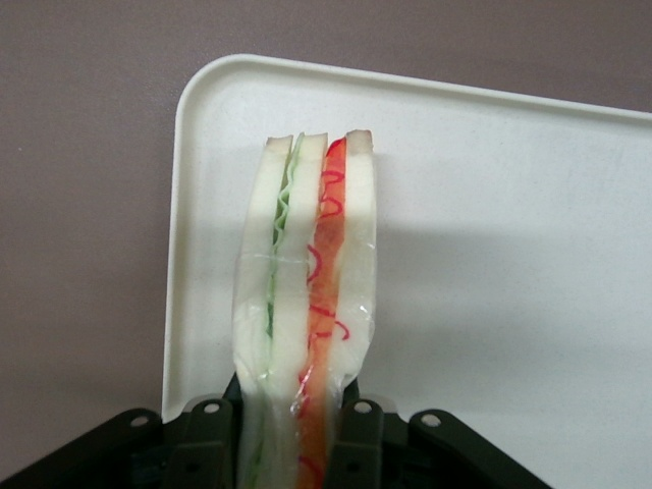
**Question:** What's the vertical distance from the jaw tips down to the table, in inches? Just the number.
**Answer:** 2.4

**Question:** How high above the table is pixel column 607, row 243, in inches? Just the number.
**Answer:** 0.0

